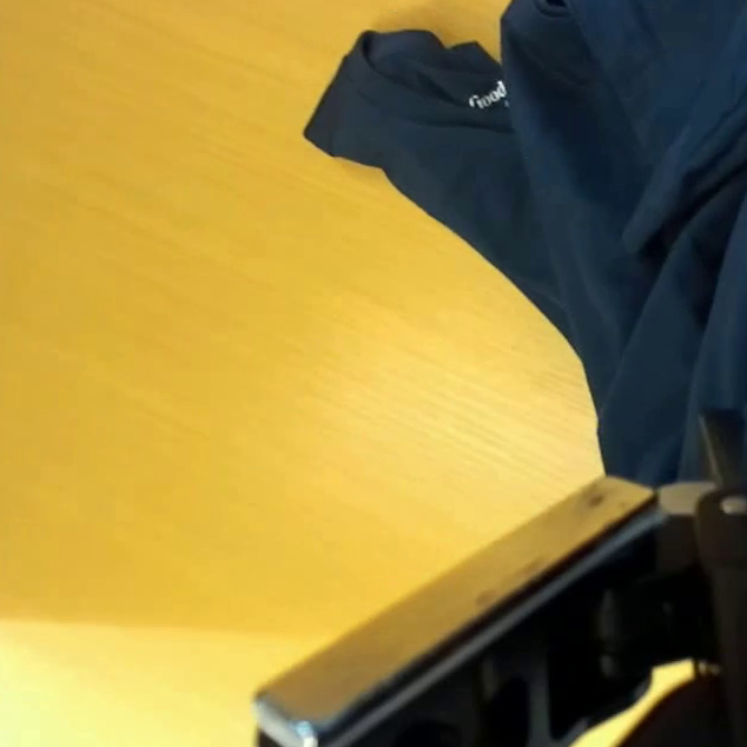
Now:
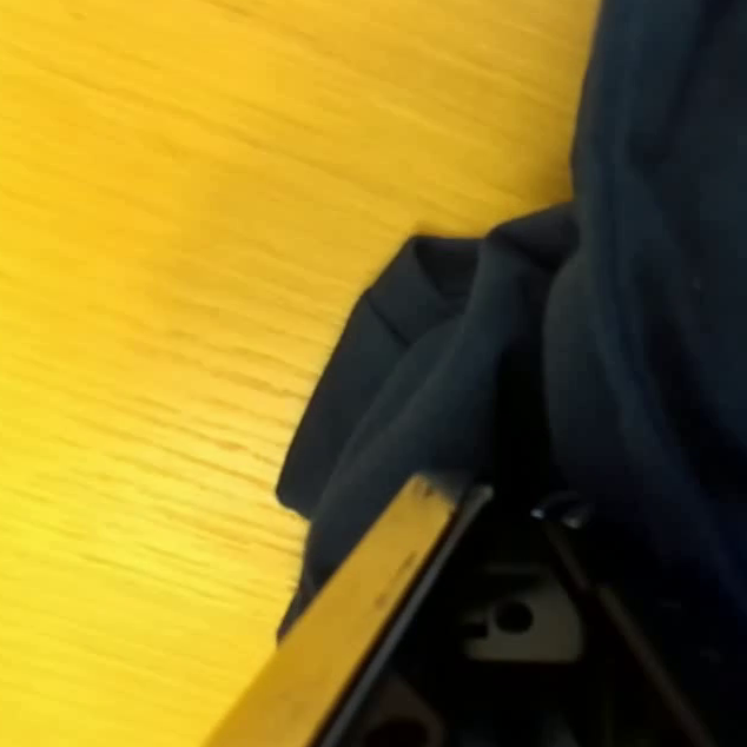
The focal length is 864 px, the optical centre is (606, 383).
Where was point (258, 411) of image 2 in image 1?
[406, 244]
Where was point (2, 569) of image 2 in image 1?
[306, 315]
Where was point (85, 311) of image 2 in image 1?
[343, 199]
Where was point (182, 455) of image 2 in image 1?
[377, 264]
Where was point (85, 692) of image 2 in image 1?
[335, 376]
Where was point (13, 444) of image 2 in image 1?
[314, 257]
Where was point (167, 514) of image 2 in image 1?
[370, 291]
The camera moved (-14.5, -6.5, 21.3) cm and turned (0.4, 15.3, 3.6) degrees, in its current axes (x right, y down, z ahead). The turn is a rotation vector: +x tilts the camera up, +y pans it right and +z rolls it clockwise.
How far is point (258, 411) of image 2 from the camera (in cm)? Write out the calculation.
In image 1: (406, 244)
Lens distortion: small
Without the rotation = (406, 244) rotated by (-0.4, -15.3, -3.6) degrees = (131, 258)
Parallax in y = 258 - 411 = -153 px
Pixels from centre = 258 - 383 = -125 px
Depth = (focal length × move down - pixels from centre × move ahead) / parallax = (864 × (-6.5) - (-125) × 21.3) / (-153) = (-5616 - (-2662.5)) / (-153) = -2953.5 / (-153) = 19.3 cm
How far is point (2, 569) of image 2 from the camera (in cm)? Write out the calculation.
In image 1: (306, 315)
Lens distortion: small
Without the rotation = (306, 315) rotated by (-0.4, -15.3, -3.6) degrees = (9, 341)
Parallax in y = 341 - 569 = -228 px
Pixels from centre = 341 - 383 = -42 px
Depth = (focal length × move down - pixels from centre × move ahead) / parallax = (864 × (-6.5) - (-42) × 21.3) / (-228) = (-5616 - (-894.6)) / (-228) = -4721.4 / (-228) = 20.7 cm
